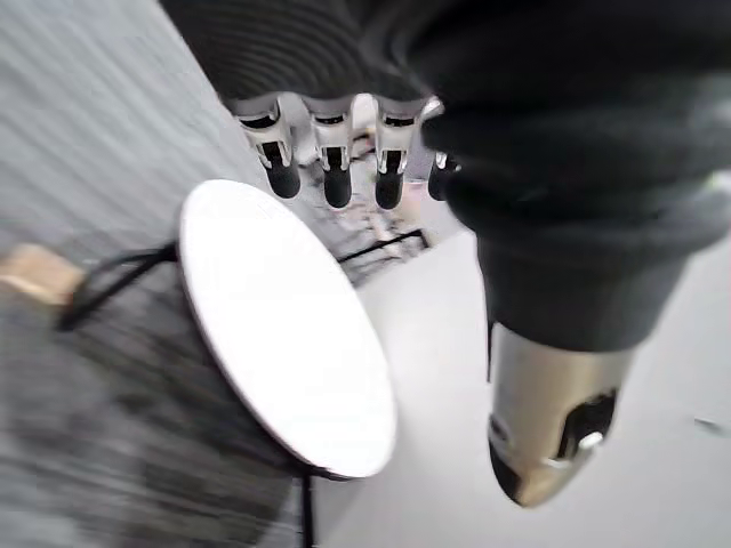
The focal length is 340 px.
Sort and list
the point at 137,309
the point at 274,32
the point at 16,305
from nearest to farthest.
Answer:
the point at 274,32
the point at 16,305
the point at 137,309

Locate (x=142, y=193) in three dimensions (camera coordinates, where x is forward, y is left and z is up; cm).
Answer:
(98.9, 66.5, 26.0)

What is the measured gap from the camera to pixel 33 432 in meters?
0.56

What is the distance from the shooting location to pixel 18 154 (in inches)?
29.37

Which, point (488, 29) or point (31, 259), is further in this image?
point (31, 259)

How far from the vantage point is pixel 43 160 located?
791mm

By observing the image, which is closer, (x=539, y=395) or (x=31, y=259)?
(x=539, y=395)

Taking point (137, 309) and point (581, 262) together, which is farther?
point (137, 309)

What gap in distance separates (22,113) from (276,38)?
1.14 m

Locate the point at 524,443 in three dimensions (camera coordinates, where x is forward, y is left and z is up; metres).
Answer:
(0.084, -0.036, -0.038)

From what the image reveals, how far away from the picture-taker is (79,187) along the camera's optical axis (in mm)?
837

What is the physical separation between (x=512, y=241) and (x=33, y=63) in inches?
53.94

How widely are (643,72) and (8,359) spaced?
33.70 inches

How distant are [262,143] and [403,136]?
0.192 feet

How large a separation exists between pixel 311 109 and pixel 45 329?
2.646 feet

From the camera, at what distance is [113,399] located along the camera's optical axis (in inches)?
27.28

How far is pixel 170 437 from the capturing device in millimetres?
751

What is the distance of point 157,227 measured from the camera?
38.37 inches

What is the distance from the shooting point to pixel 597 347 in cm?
6.7

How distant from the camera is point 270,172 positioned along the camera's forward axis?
160mm

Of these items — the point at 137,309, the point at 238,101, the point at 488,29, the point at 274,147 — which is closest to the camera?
the point at 488,29

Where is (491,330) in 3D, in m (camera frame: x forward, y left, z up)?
(0.080, -0.027, -0.011)

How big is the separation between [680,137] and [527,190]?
2.1 cm
